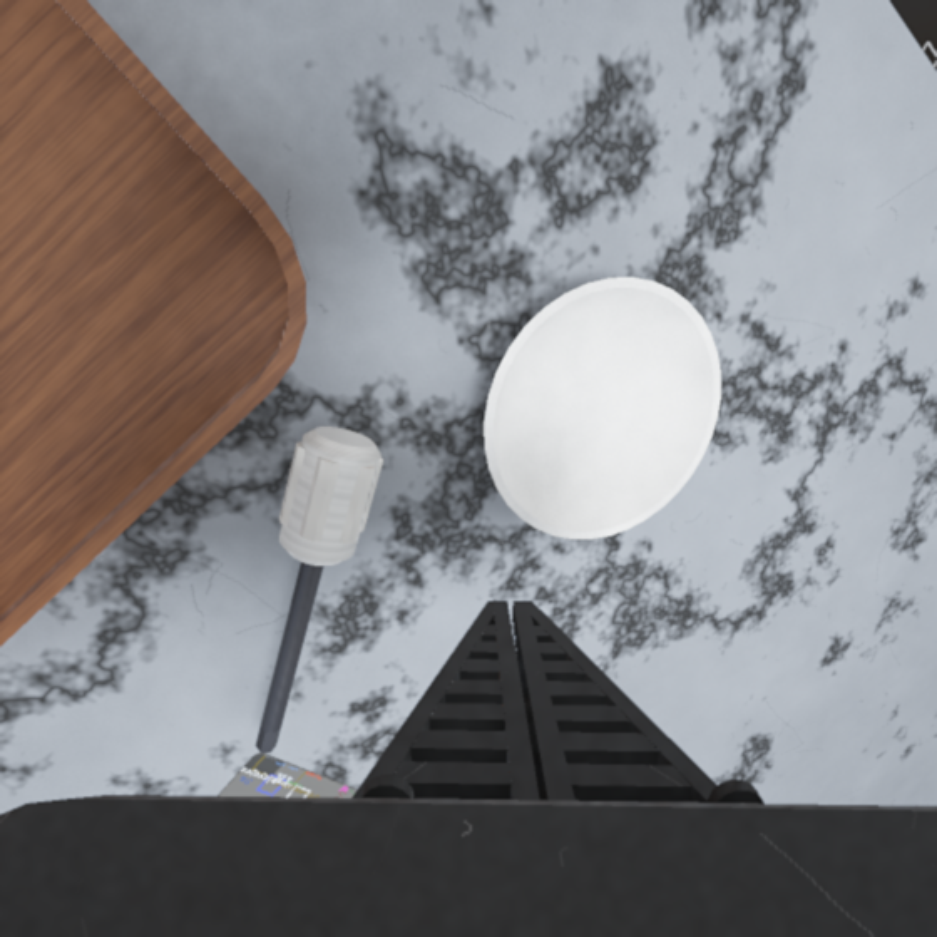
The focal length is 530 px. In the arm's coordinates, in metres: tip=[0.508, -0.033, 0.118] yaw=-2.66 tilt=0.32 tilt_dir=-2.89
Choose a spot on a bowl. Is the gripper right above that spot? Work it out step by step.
Bowl: at (603, 409)
Going straight down, the gripper lands at: (417, 469)
Offset right in the picture ≈ 0.072 m
Offset up in the picture ≈ 0.019 m
Picture right, in the arm's axes = (cos(yaw), sin(yaw)) = (cos(-2.66), sin(-2.66)) = (-0.886, -0.463)
Picture up, in the arm's axes = (-sin(yaw), cos(yaw)) = (0.463, -0.886)
Move = offset right · picture right + offset up · picture up = 0.072 · (-0.886, -0.463) + 0.019 · (0.463, -0.886) = (-0.055, -0.050) m
New position = tip + move = (0.508, -0.033) + (-0.055, -0.050) = (0.453, -0.083) m
Distance to move = √((-0.055)² + (-0.050)²) = 0.074 m
Lined up (within 0.02 m)? 0.074 ≥ 0.02, so no
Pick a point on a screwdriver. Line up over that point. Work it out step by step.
Screwdriver: at (317, 537)
Going straight down, the gripper lands at: (417, 469)
Offset right in the picture ≈ -0.036 m
Offset up in the picture ≈ -0.009 m
Picture right, in the arm's axes = (cos(yaw), sin(yaw)) = (cos(-2.66), sin(-2.66)) = (-0.886, -0.463)
Picture up, in the arm's axes = (-sin(yaw), cos(yaw)) = (0.463, -0.886)
Move = offset right · picture right + offset up · picture up = -0.036 · (-0.886, -0.463) + (-0.009) · (0.463, -0.886) = (0.028, 0.025) m
New position = tip + move = (0.508, -0.033) + (0.028, 0.025) = (0.536, -0.008) m
Distance to move = √(0.028² + 0.025²) = 0.038 m
Already lined up (within 0.02 m)? 0.038 ≥ 0.02, so no
